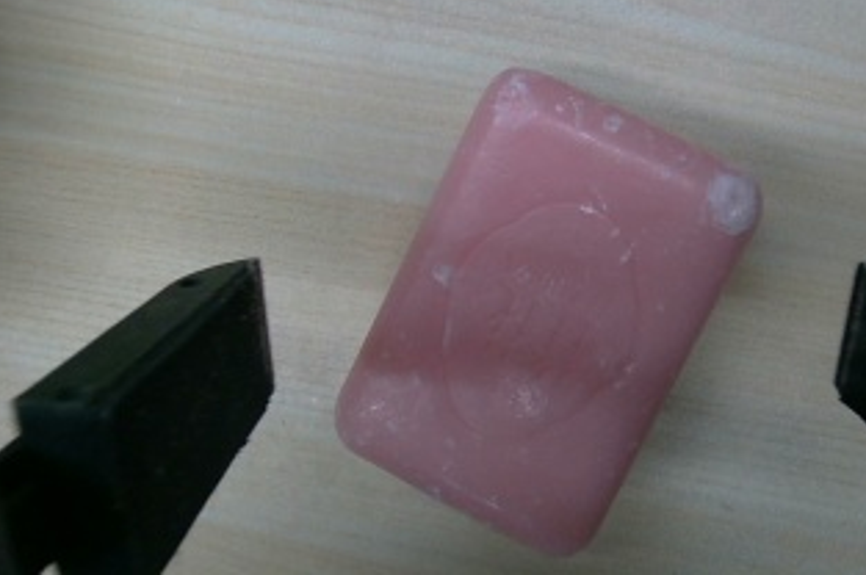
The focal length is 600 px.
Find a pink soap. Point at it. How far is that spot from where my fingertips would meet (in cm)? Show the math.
Where the fingertips would meet: pixel (544, 277), depth ≈ 11.2 cm
Pink soap: pixel (549, 313), depth ≈ 10.1 cm
Ahead = object depth - fingertip depth = 10.1 - 11.2 = -1.1 cm
Right of the fingertips ≈ 0.0 cm
Down from the fingertips ≈ 0.5 cm
Total distance = sqrt(ahead^2 + right^2 + down^2) = sqrt((-1.1)^2 + 0.0^2 + 0.5^2) = 1.2 cm
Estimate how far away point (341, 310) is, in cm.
13.7
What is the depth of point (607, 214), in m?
0.100
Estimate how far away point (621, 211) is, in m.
0.100
